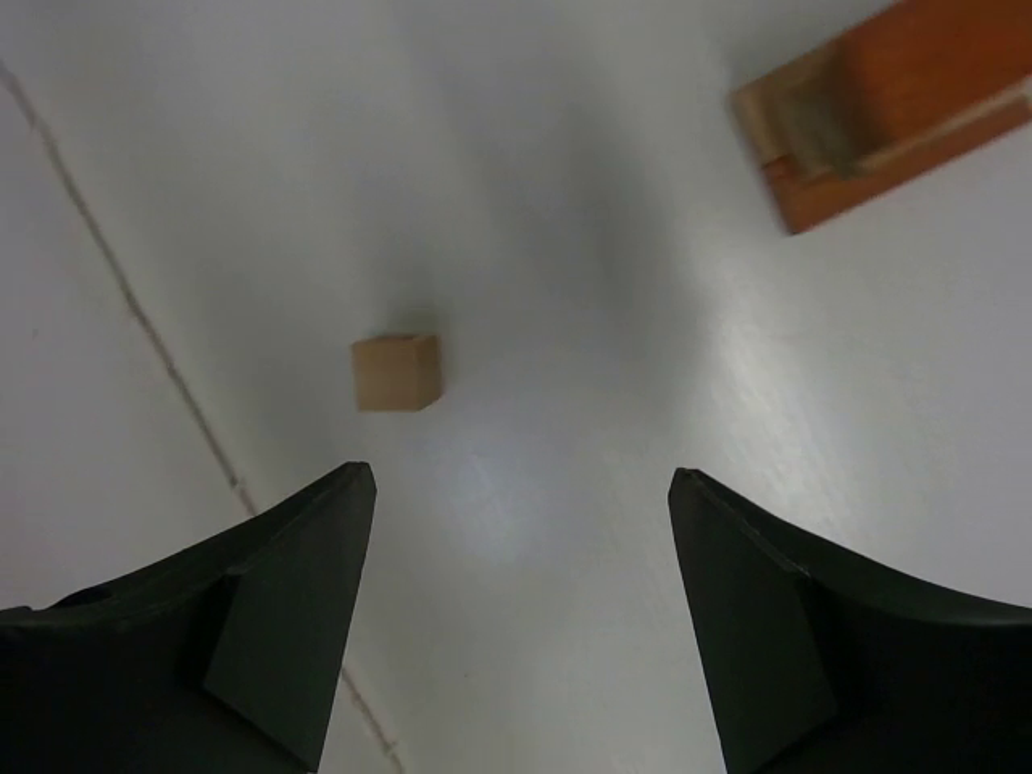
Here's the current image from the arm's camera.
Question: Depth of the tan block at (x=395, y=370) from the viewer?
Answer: I'd estimate 0.272 m.

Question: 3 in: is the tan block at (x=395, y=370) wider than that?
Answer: No.

